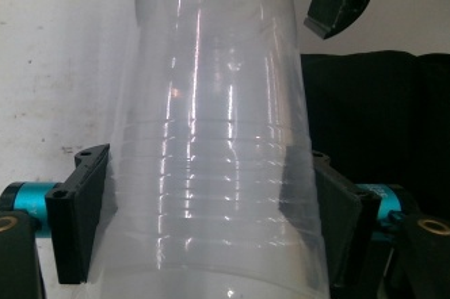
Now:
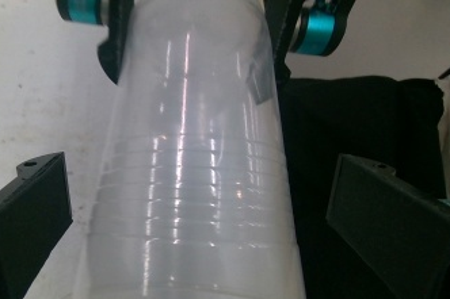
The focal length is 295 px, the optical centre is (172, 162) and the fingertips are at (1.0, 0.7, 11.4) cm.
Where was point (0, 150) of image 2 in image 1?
[12, 125]
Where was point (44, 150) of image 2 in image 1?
[55, 126]
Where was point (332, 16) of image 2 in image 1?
out of view
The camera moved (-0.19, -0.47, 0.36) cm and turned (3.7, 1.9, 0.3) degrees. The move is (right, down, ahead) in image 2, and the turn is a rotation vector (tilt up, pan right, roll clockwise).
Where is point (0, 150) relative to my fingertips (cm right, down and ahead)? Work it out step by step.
Same point in image 1: (12, 125)
Lens distortion: small
Without the rotation = (12, 125) rotated by (-3.7, -1.9, -0.3) degrees = (0, 145)
Parallax in y = 145 - 150 = -5 px, too small to triangulate
Estimated depth ≈ 22.5 cm
Right of the camera = (x - centre x) × depth / focal length = (0 - 172) × 22.5 / 295 = -13.1 cm
Down from the camera = (y - centre y) × depth / focal length = (150 - 162) × 22.5 / 295 = -0.9 cm
From the fingertips = (right, down, depth) - fingertips = (-13.1, -0.9, 22.5) - (1.0, 0.7, 11.4) = (-14.1, -1.6, 11.1) cm
Between the fingers? no
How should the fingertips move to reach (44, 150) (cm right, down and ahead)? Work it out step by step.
Same point in image 1: (55, 126)
Lens distortion: small
Without the rotation = (55, 126) rotated by (-3.7, -1.9, -0.3) degrees = (44, 145)
Parallax in y = 145 - 150 = -5 px, too small to triangulate
Estimated depth ≈ 22.7 cm
Right of the camera = (x - centre x) × depth / focal length = (44 - 172) × 22.7 / 295 = -9.8 cm
Down from the camera = (y - centre y) × depth / focal length = (150 - 162) × 22.7 / 295 = -0.9 cm
From the fingertips = (right, down, depth) - fingertips = (-9.8, -0.9, 22.7) - (1.0, 0.7, 11.4) = (-10.8, -1.6, 11.3) cm
Between the fingers? no
